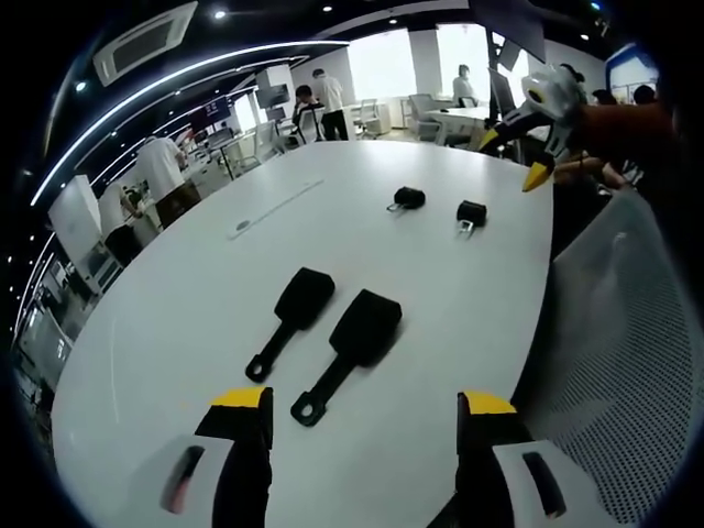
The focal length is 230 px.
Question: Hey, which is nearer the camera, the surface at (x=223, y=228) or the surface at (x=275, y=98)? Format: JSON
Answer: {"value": "surface at (x=223, y=228)"}

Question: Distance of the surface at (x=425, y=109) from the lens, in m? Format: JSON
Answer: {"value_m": 2.03}

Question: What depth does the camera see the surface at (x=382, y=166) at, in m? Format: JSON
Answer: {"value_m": 0.60}

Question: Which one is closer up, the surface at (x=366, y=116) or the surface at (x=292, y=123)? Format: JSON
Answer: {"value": "surface at (x=292, y=123)"}

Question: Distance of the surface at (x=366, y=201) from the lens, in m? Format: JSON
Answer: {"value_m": 0.46}

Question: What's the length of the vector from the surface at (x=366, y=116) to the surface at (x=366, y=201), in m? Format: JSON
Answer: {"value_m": 4.15}

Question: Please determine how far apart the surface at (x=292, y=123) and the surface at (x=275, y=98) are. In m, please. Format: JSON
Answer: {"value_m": 1.19}

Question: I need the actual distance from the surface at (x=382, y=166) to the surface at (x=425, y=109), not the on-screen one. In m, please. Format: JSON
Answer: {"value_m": 2.23}

